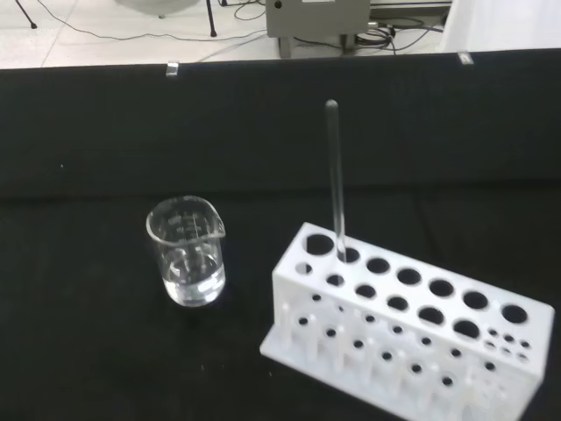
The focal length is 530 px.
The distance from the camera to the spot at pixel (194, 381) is 49.9 cm.
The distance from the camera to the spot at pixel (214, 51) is 245.8 cm.
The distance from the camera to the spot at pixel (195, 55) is 243.2 cm.
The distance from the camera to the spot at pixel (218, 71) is 90.9 cm.
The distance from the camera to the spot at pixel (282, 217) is 65.3 cm.
